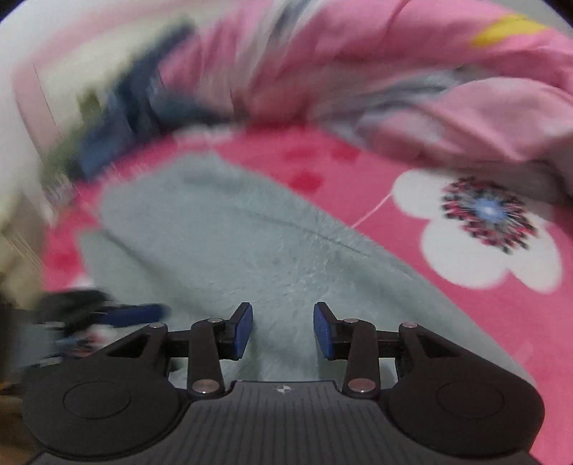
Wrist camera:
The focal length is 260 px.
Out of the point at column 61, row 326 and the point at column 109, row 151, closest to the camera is the point at column 61, row 326.
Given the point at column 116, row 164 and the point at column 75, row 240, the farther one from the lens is the point at column 116, row 164.
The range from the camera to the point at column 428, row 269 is 212 mm.
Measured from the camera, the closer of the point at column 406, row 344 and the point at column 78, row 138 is the point at column 406, row 344.
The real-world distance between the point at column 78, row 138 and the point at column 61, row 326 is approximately 551 mm.
